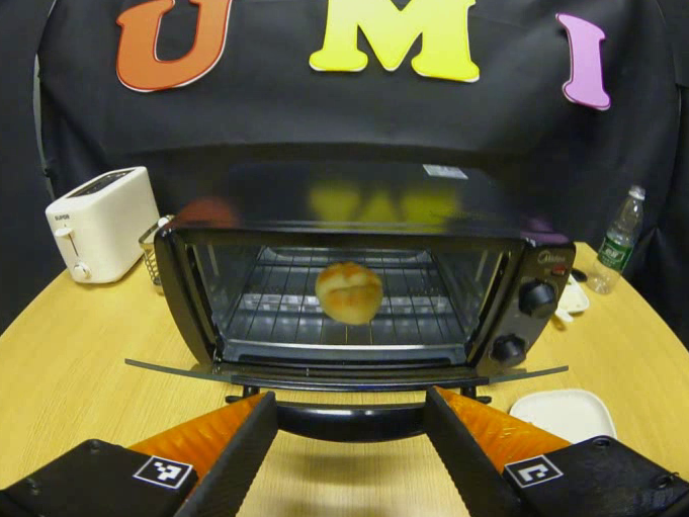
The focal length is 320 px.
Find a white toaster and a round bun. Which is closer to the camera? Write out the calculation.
White toaster: at (103, 213), depth: about 35.5 cm
Round bun: at (346, 289), depth: about 29.5 cm
Comparison: 29.5 < 35.5
Closer to the camera: round bun
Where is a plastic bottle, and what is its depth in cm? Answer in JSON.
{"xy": [625, 229], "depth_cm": 36.4}
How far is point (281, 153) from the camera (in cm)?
54.7
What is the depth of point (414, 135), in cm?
54.5
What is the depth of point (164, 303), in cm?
38.1
